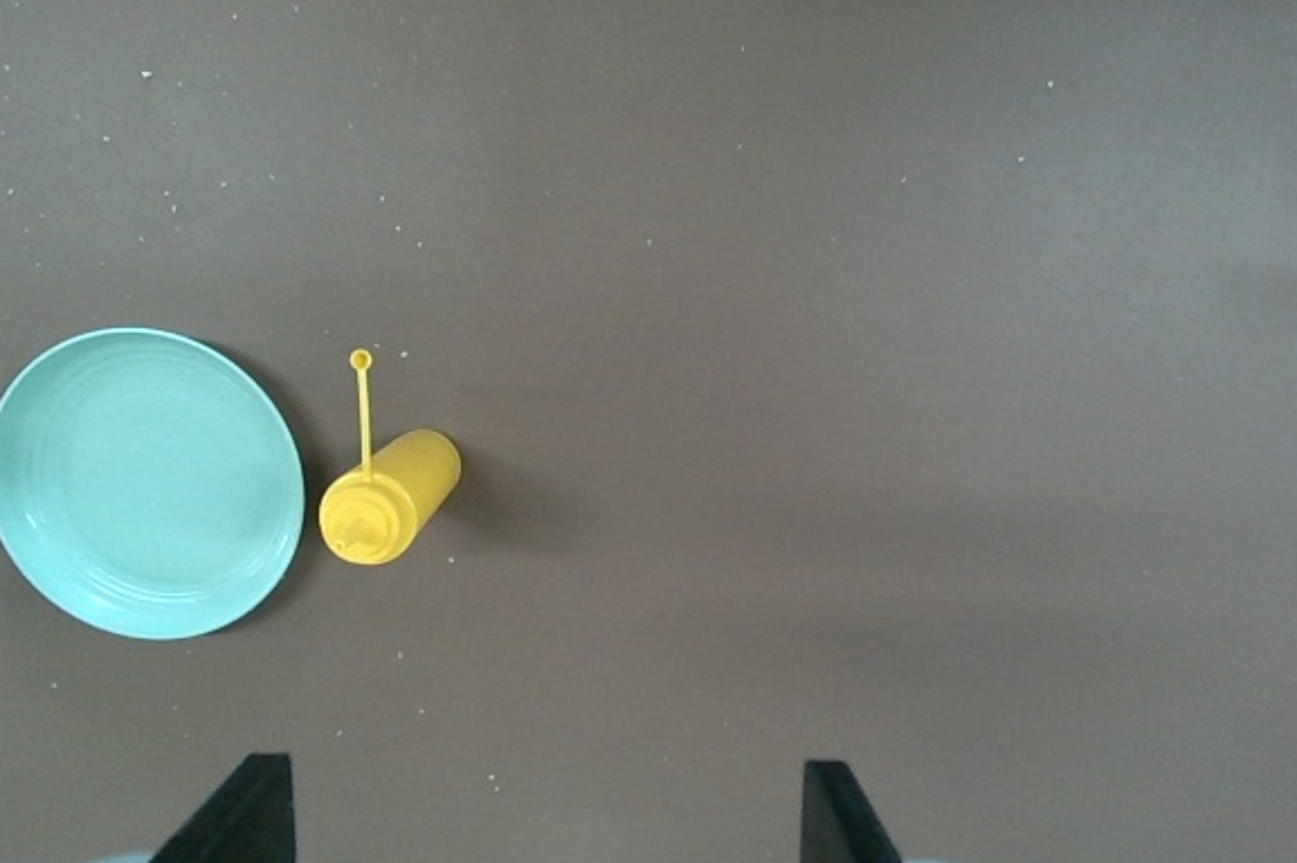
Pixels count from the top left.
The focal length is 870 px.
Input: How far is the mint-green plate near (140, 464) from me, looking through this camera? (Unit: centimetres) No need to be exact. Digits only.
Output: 55
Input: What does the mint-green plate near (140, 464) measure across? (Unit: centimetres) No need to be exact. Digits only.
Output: 20
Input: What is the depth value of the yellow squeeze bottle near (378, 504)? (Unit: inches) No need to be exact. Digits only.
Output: 16
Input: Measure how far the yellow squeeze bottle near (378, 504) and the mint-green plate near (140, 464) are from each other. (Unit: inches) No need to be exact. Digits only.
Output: 9
